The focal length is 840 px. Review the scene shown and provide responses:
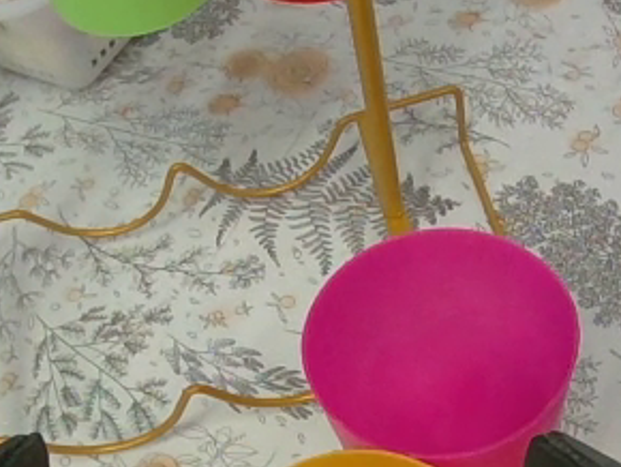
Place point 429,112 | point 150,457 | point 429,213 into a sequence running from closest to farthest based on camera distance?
1. point 150,457
2. point 429,213
3. point 429,112

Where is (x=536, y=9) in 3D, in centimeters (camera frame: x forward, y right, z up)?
(58.7, 15.1, 14.8)

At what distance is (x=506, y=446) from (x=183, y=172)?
0.357 metres

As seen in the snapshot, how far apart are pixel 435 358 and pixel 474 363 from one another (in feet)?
0.048

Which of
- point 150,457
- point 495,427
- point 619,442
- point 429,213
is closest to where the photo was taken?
point 495,427

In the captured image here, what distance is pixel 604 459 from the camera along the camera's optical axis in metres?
0.125

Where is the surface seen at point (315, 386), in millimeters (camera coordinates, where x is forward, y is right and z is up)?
(258, 2, -48)

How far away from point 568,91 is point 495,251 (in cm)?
29.3

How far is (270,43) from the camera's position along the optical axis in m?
0.617

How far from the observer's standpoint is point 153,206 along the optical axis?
1.773 feet

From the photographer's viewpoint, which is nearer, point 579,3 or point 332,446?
point 332,446

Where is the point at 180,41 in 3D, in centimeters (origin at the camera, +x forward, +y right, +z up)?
(63.8, -9.5, 13.9)

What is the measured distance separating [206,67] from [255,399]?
0.279 meters

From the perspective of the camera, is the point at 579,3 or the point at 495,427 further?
the point at 579,3

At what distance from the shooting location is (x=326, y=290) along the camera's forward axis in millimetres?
274

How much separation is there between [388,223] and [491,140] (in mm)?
120

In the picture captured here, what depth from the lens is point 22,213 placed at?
1.666ft

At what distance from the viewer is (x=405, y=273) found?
291 millimetres

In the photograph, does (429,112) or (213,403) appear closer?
(213,403)

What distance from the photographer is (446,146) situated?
0.527 metres

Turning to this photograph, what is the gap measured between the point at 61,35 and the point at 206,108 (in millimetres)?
105

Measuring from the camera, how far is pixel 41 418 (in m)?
0.459

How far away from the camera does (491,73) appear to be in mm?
558
